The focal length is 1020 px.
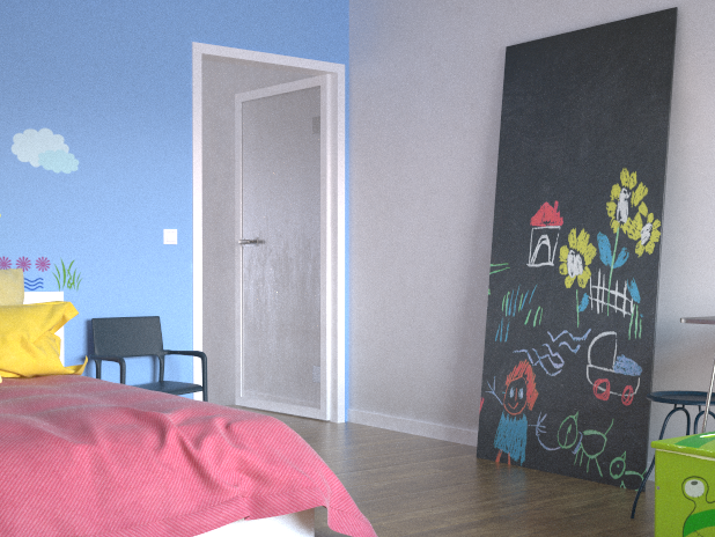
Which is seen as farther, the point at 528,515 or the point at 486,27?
the point at 486,27

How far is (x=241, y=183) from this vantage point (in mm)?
6753

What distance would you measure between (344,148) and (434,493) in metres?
2.55

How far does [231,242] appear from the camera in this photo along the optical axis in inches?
282

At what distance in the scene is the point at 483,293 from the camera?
5276mm

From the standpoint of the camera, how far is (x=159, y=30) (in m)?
5.34

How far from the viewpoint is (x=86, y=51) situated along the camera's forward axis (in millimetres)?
5087

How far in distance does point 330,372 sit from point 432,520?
2.45m

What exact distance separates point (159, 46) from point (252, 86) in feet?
5.41

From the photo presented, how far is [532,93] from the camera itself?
495cm

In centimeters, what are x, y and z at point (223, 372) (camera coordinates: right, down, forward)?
(-95, 74, 726)

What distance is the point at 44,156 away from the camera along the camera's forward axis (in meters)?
4.95

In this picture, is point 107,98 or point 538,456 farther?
point 107,98

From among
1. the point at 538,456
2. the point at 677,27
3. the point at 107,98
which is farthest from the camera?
the point at 107,98

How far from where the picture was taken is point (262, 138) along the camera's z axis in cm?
659

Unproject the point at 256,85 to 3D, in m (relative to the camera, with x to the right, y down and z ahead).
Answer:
(-0.68, -1.24, 6.92)

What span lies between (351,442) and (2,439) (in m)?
2.76

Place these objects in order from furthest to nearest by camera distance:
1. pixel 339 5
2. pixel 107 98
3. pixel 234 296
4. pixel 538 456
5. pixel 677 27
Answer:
1. pixel 234 296
2. pixel 339 5
3. pixel 107 98
4. pixel 538 456
5. pixel 677 27

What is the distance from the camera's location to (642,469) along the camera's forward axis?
426cm

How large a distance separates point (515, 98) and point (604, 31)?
56cm

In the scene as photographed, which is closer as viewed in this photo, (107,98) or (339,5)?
(107,98)

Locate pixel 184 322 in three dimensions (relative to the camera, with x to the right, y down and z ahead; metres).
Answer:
(-0.93, 0.29, 5.44)

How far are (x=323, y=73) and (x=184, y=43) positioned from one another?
97cm
